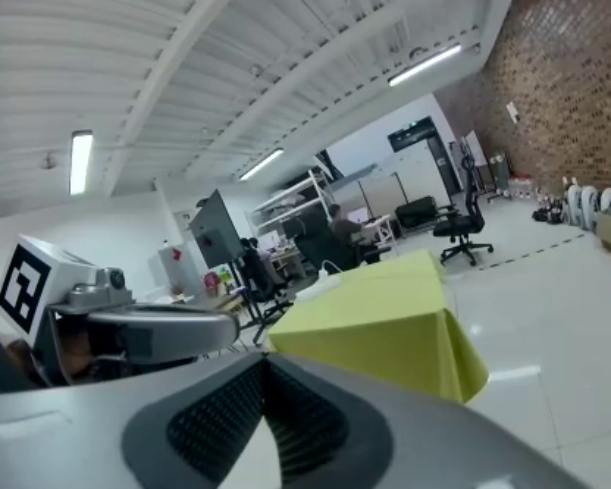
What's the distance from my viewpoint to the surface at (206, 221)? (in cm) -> The surface at (206, 221) sits about 232.7 cm away.
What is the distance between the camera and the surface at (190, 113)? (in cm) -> The surface at (190, 113) sits about 229.1 cm away.
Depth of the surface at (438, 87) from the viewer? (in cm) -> Close to 323.1 cm.
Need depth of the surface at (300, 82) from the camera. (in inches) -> I'd say 96.2 in.
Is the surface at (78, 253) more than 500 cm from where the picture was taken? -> no
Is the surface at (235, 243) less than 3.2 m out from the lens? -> yes
